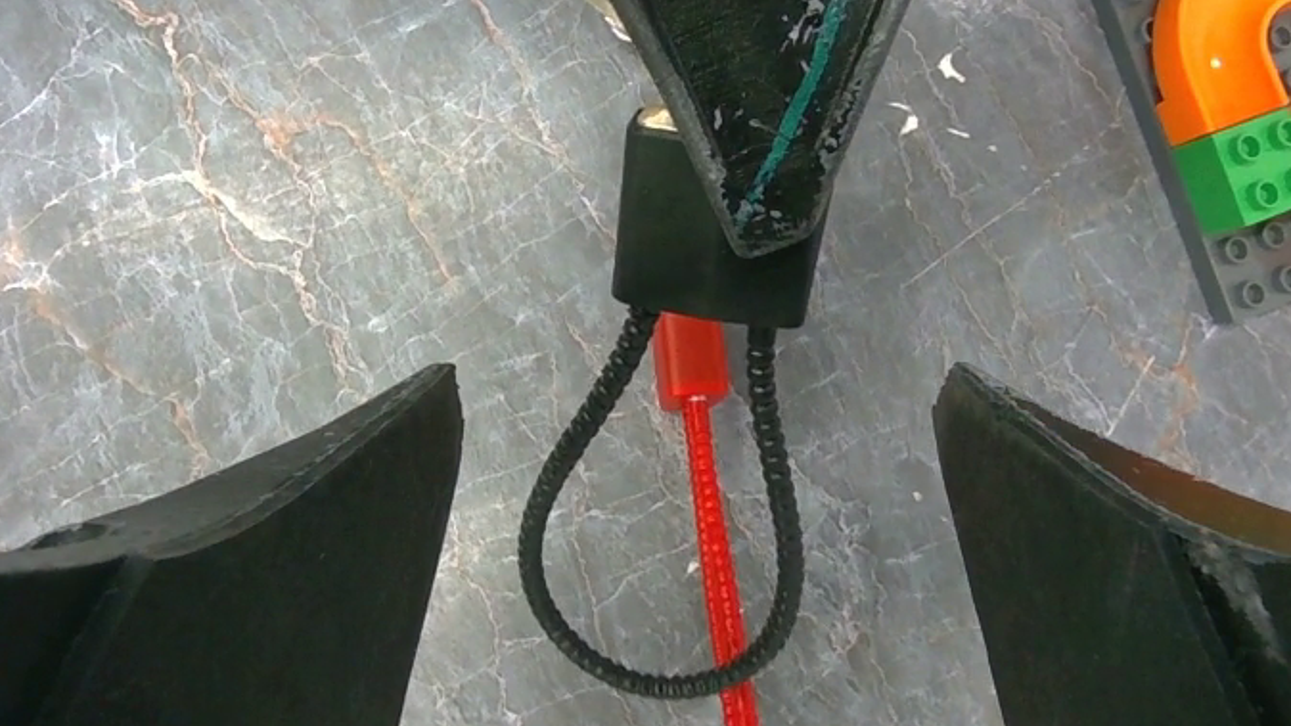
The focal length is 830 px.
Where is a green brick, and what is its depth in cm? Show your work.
Position in the image: (1251, 179)
Opposite edges: (1232, 126), (1265, 218)
Span in the image = sqrt((1265 - 1232)^2 + (218 - 126)^2) = 98 px
Actual span ≈ 3.1 cm
Distance from the camera = focal length * actual span / span in the image = 830 * 3.1 / 98 = 26.3 cm
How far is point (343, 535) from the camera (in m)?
0.100
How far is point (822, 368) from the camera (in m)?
0.265
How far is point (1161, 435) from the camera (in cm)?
28.1
